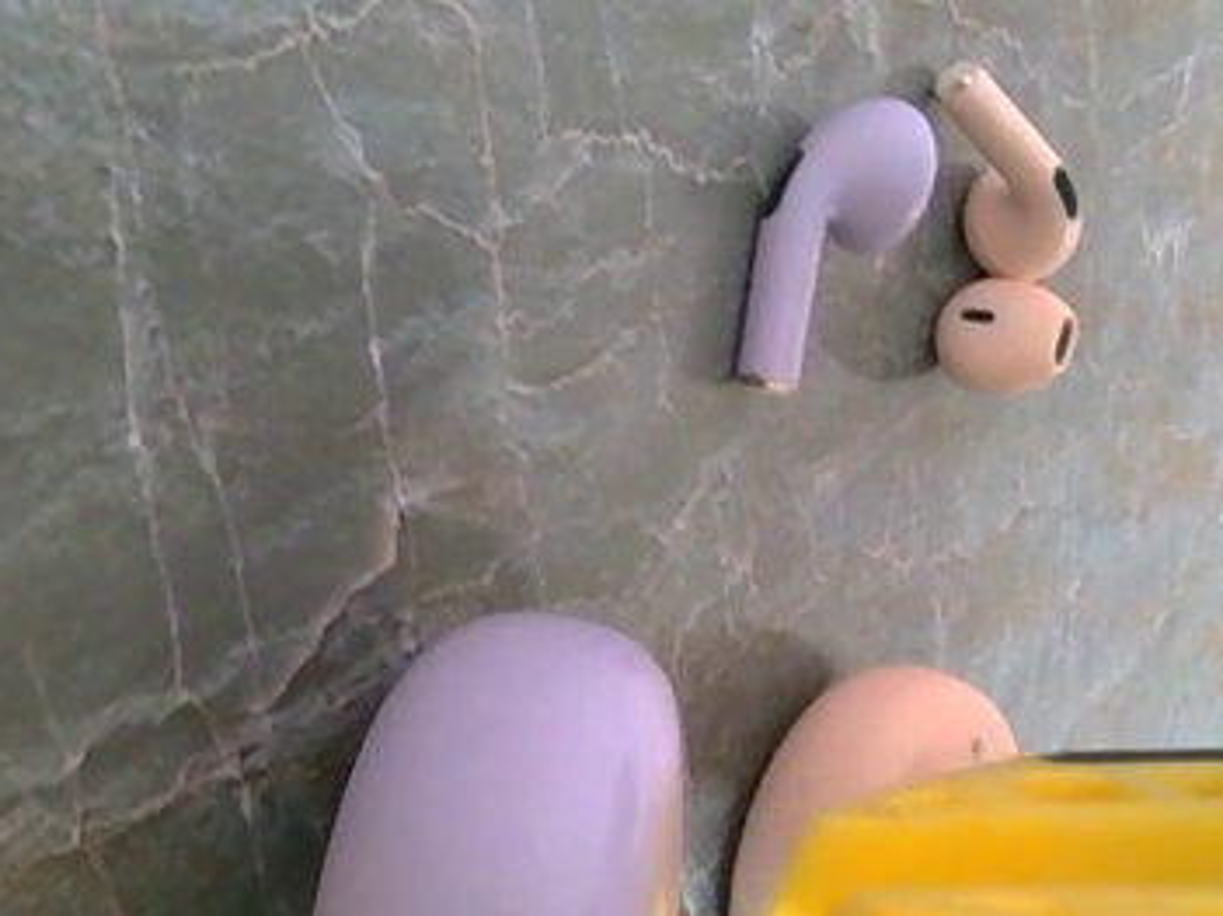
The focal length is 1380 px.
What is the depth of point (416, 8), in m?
0.10
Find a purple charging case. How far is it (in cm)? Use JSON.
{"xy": [496, 886], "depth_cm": 7.7}
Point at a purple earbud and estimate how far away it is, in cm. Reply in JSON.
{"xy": [834, 224], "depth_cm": 14.0}
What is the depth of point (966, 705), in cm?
15.9
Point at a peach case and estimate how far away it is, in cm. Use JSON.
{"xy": [886, 747], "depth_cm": 15.2}
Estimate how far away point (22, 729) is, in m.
0.08
